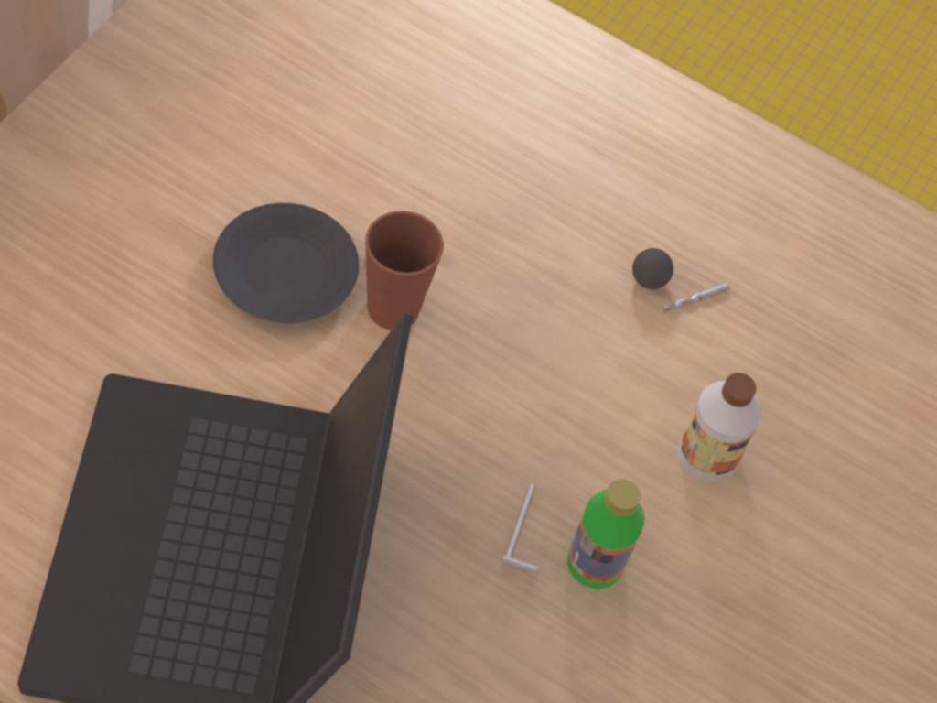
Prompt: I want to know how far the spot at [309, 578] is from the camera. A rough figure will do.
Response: Approx. 1.7 m.

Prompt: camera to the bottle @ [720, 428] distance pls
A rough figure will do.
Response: Approx. 1.8 m.

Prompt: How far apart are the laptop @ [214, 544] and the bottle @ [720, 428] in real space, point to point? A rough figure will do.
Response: Approx. 0.5 m.

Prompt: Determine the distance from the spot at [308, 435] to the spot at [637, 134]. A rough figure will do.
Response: Approx. 0.5 m.

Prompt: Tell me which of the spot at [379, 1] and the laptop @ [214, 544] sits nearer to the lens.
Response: The laptop @ [214, 544].

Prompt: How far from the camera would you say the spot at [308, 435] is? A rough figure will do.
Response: Approx. 1.8 m.

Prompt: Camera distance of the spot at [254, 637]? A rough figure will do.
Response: Approx. 1.7 m.

